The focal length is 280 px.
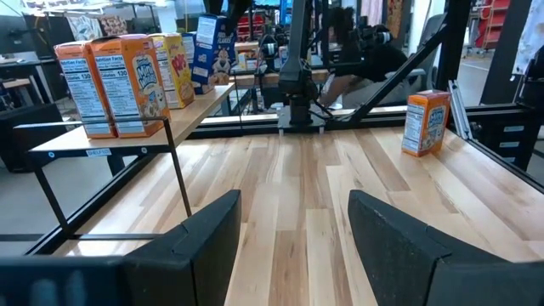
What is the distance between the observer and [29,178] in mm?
2627

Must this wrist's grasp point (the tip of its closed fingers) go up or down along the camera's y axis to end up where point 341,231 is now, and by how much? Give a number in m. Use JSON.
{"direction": "down", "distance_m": 0.086}

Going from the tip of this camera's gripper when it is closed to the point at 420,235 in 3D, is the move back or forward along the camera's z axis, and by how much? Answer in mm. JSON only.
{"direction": "back", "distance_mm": 41}

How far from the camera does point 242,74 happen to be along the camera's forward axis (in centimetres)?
189.0

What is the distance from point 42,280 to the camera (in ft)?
0.118

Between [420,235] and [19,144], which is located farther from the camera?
[19,144]

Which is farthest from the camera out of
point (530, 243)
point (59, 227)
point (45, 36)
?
point (45, 36)

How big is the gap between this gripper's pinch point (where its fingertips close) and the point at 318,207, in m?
0.339

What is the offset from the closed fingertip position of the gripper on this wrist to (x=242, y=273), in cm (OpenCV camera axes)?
(-4.8, 12.3, 22.1)

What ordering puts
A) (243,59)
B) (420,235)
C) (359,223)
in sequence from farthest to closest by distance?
(243,59)
(359,223)
(420,235)

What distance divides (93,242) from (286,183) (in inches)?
12.59

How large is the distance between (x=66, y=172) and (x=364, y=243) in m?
3.333

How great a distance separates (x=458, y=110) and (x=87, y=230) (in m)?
0.789

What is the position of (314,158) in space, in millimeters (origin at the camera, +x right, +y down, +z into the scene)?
(87, 6, 600)

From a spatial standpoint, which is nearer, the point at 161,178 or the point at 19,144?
the point at 161,178

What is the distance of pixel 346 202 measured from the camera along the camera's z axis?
0.443 metres

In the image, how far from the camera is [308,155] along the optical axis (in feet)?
2.005

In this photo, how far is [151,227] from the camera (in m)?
0.426

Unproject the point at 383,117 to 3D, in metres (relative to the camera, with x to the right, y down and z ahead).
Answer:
(0.297, -0.103, 0.744)

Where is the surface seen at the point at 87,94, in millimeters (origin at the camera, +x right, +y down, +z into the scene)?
(-235, -76, 342)

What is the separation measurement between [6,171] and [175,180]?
341.5 cm

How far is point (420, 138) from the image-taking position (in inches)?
21.24

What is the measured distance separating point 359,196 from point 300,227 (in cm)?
31.3

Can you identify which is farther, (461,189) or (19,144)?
(19,144)

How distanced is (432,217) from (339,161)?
8.48 inches

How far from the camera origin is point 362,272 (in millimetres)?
317

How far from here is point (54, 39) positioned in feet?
12.277
